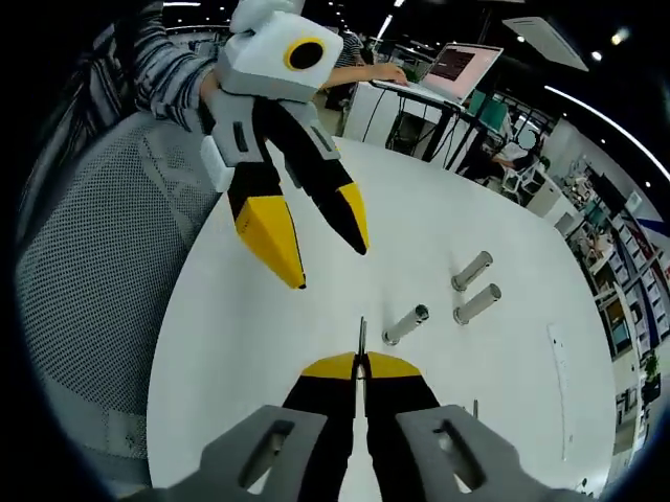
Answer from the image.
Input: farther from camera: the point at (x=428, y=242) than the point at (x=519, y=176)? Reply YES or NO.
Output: NO
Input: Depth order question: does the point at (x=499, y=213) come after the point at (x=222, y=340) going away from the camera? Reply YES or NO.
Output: YES
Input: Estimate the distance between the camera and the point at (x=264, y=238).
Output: About 0.098 m
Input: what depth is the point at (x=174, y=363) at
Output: About 0.130 m
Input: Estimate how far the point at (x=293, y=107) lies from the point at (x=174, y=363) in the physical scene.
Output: About 0.233 m
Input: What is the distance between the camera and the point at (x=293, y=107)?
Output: About 0.133 m
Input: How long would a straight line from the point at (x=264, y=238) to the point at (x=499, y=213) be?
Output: About 0.577 m
